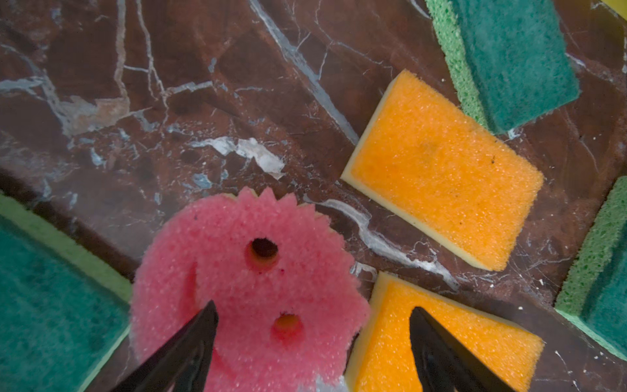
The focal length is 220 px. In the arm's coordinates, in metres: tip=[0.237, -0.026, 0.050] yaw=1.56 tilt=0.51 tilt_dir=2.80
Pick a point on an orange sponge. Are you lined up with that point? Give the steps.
Orange sponge: pixel (489, 340)
Going straight down, the gripper lands at: (307, 312)
Gap right in the image: about 0.120 m
Gap up in the image: about -0.036 m
Image right, in the arm's axes = (cos(yaw), sin(yaw)) = (cos(1.56), sin(1.56)) = (0.011, 1.000)
Image up, in the arm's axes = (-sin(yaw), cos(yaw)) = (-1.000, 0.011)
Move = gap right * image right + gap up * image up = 0.120 * (0.011, 1.000) + (-0.036) * (-1.000, 0.011) = (0.037, 0.120) m
Target = tip + move = (0.237, -0.026) + (0.037, 0.120) = (0.274, 0.094) m
Distance to move = sqrt(0.037^2 + 0.120^2) = 0.126 m
Lined up (within 0.02 m)? 0.126 >= 0.02, so no
